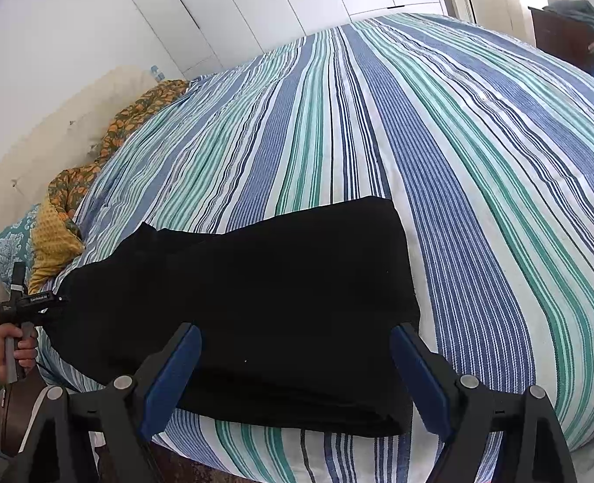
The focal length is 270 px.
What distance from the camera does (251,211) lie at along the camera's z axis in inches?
12.67

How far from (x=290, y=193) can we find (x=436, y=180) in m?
0.16

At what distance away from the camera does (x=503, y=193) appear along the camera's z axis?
0.606ft

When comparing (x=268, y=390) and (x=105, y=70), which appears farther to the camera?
(x=105, y=70)

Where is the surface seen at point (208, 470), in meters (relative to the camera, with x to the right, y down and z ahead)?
(-0.249, 0.644, 0.519)

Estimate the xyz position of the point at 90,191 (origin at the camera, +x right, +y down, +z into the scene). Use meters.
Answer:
(-0.727, -0.186, 0.732)

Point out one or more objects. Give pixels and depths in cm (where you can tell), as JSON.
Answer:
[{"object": "dresser", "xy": [573, 36]}, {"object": "whole bed", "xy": [486, 171], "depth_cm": 20.7}]

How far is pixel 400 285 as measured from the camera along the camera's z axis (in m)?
0.16

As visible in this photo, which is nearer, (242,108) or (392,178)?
(392,178)

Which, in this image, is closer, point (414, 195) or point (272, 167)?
point (414, 195)

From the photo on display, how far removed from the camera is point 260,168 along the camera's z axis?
1.267 feet

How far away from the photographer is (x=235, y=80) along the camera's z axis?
3.435ft

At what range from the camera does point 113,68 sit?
115.6cm

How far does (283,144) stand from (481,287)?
0.35m

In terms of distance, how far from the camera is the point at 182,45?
1.84m

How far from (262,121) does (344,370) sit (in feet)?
1.64

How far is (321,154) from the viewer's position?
0.34 m

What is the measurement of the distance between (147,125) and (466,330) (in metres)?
1.27
